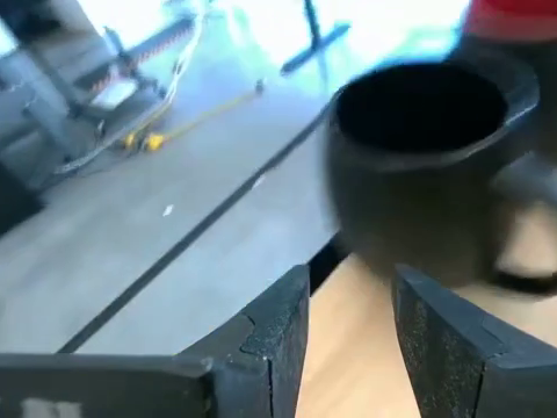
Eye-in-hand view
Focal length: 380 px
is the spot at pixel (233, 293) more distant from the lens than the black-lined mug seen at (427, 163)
yes
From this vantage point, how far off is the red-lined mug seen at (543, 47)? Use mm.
177 mm
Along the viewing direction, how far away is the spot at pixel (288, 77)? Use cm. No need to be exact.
227 cm
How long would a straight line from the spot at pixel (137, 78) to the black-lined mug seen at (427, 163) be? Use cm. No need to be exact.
299 cm
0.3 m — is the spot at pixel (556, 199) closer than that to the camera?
yes
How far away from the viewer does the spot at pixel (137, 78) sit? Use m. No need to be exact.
2.78 m
